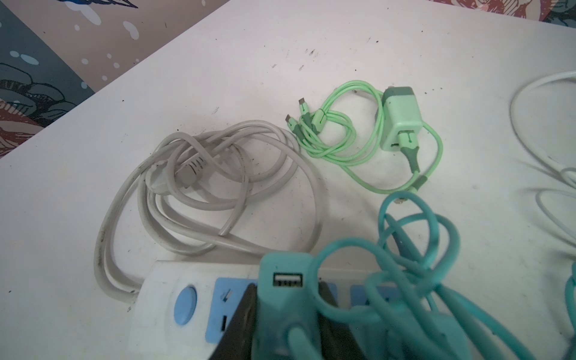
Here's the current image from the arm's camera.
Operator: camera to the strip located at x=162, y=290 distance pls
(Unit: cm) Leave out the unit.
Robot: 13.8
Operator: Estimate the true distance between the point at x=105, y=252 and the strip located at x=162, y=290. (Unit: cm) Leave out the unit.
Robot: 9.3
Operator: Order the point at x=124, y=251 and the point at x=127, y=157 by distance to the camera: which is closest?
Robot: point at x=124, y=251
Operator: Taking depth into account, what's the distance between the point at x=111, y=292 and the point at x=193, y=342? (Unit: cm) Leave out the unit.
Robot: 9.7
Operator: From where this photo was taken, how far away is the point at x=297, y=140? (Unit: cm) Leave out the unit.
Robot: 22.4
Operator: i need the depth for the point at x=341, y=73
(Unit: cm) Leave out the unit.
Robot: 27.5
Operator: Which lies at a shorter distance from the camera: the point at x=193, y=342 or the point at x=105, y=252?
Robot: point at x=193, y=342
Operator: Give me the depth of the point at x=111, y=292. (Unit: cm) Leave out the unit.
Robot: 16.7
